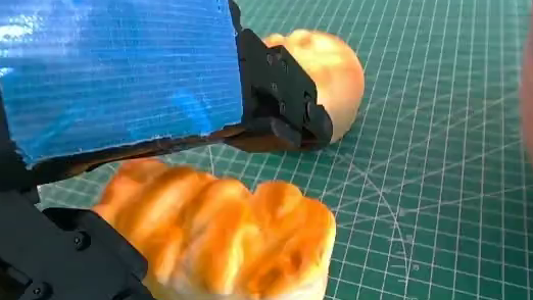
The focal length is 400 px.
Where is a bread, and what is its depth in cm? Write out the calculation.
Pixel: (328, 58)
Opposite edges: (297, 29), (355, 116)
Size in pixels = sqrt((355 - 297)^2 + (116 - 29)^2) = 105 px
Real size: about 6.2 cm
Distance = focal length * real size / size in pixels = 400 * 6.2 / 105 = 23.6 cm
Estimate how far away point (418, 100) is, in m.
0.26
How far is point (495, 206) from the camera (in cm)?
19.9
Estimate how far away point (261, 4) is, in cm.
36.2
